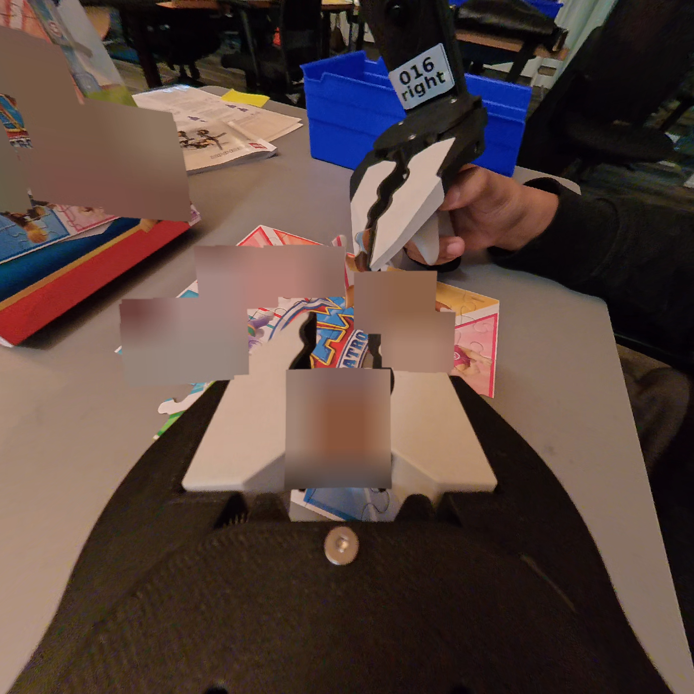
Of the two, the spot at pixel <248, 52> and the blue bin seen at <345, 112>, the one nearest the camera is the blue bin seen at <345, 112>.
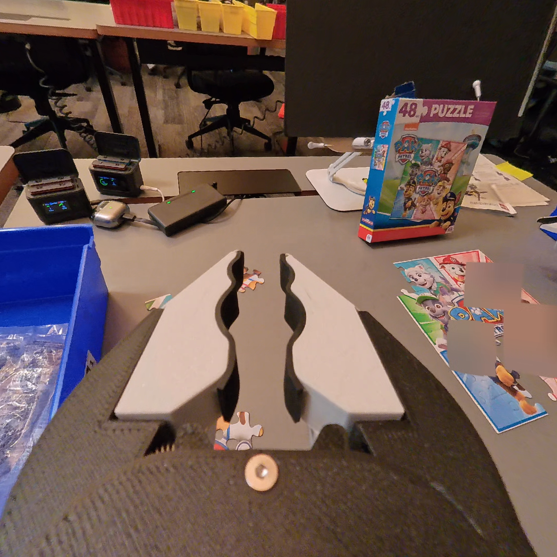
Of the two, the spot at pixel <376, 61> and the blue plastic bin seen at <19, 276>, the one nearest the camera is the blue plastic bin seen at <19, 276>.
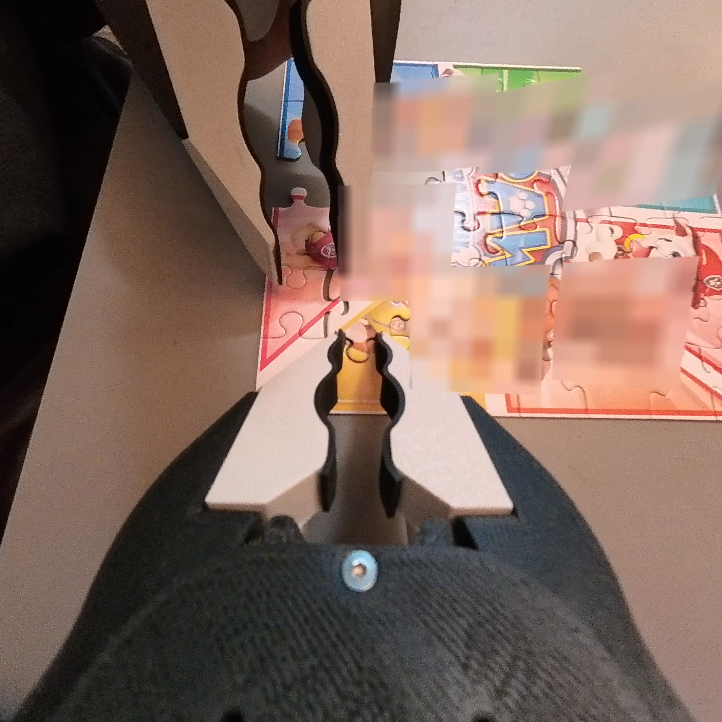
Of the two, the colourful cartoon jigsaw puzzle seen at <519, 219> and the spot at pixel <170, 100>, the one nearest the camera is the spot at pixel <170, 100>.
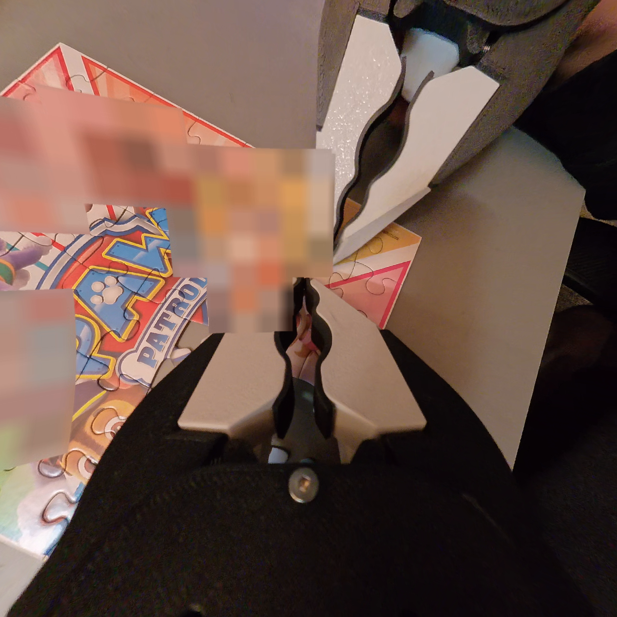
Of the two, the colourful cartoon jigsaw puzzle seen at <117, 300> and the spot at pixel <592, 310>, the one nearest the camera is the colourful cartoon jigsaw puzzle seen at <117, 300>.
